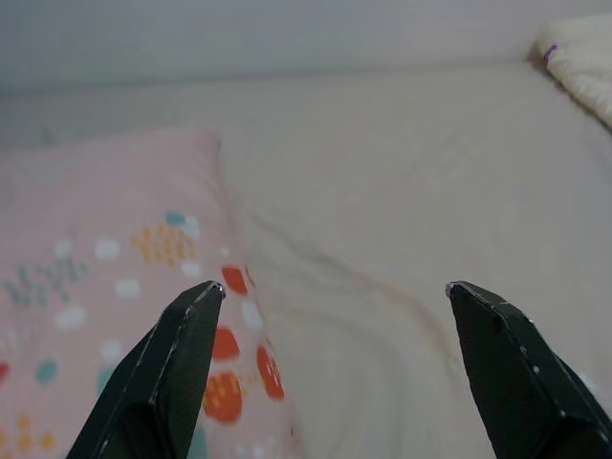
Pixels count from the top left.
From the camera, how far is pixel (558, 277)? -> Pixel (558, 277) sits 0.463 meters from the camera.
Pixel (38, 275) or pixel (268, 165): which one is nearer the camera? -> Checking pixel (38, 275) against pixel (268, 165), the one with less depth is pixel (38, 275).
Which sits closer to the camera, pixel (470, 238) or pixel (457, 51), in this frame? -> Checking pixel (470, 238) against pixel (457, 51), the one with less depth is pixel (470, 238).
I want to know how far pixel (84, 81) is from the camera. -> Pixel (84, 81) is at a depth of 0.870 meters.
